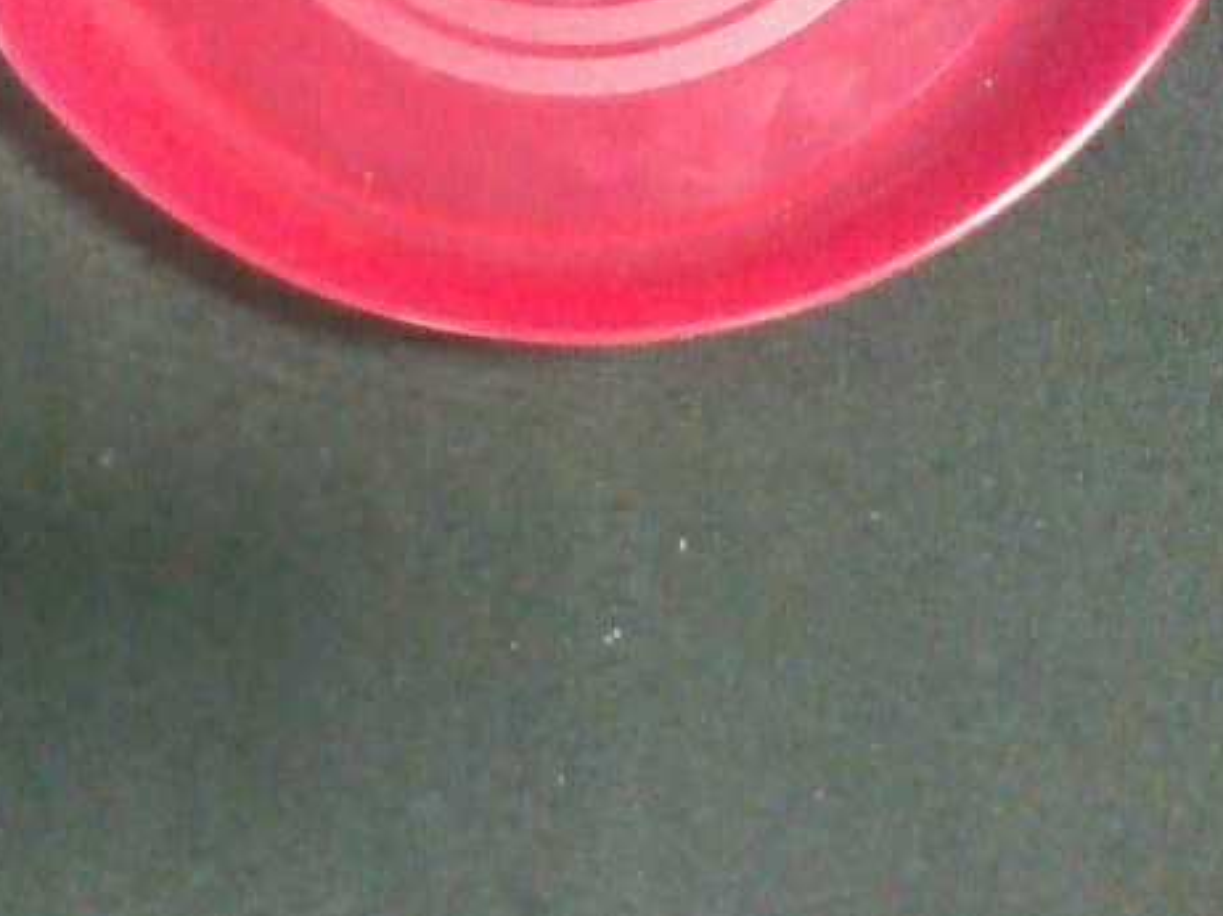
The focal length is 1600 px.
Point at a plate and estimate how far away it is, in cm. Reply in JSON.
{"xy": [570, 104], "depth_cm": 22.5}
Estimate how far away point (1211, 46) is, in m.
0.227
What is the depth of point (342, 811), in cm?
23.1
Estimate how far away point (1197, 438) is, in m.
0.229
